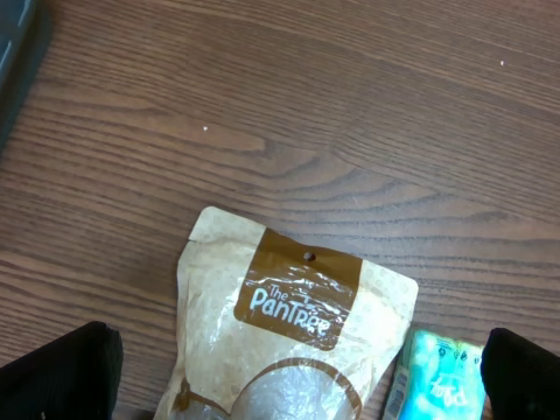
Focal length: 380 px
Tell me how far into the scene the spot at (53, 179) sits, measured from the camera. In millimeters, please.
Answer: Depth: 261 mm.
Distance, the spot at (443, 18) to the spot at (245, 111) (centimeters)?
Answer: Roughly 17.9 cm in a straight line.
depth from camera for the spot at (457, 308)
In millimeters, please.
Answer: 261 mm.
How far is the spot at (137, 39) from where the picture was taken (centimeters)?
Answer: 28.2 cm, roughly.
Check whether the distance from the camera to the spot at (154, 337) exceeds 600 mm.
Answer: No
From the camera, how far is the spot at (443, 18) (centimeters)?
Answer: 29.8 cm, roughly.
